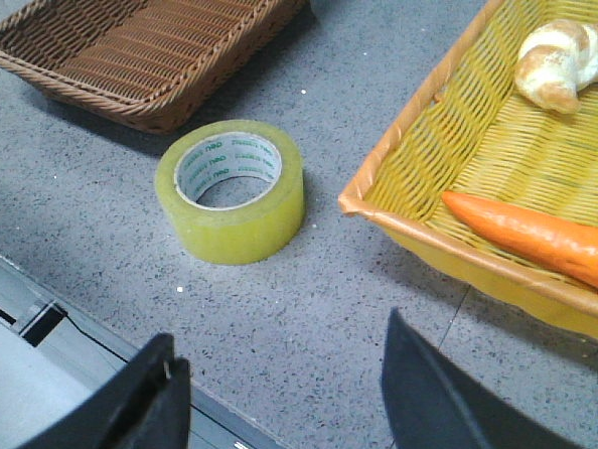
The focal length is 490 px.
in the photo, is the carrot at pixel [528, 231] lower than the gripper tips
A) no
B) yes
A) no
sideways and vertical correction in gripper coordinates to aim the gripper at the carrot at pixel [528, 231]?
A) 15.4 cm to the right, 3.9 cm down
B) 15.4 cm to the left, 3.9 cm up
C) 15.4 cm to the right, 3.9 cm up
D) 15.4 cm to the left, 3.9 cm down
A) 15.4 cm to the right, 3.9 cm down
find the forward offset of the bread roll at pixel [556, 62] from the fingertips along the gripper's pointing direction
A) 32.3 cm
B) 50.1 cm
A) 32.3 cm
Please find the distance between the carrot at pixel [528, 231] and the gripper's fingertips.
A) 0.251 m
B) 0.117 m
A) 0.251 m
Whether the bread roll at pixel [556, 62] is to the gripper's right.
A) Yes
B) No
A) Yes
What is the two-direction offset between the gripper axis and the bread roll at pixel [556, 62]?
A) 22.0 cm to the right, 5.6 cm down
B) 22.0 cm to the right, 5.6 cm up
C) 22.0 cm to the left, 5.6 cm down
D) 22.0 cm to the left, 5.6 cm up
B) 22.0 cm to the right, 5.6 cm up
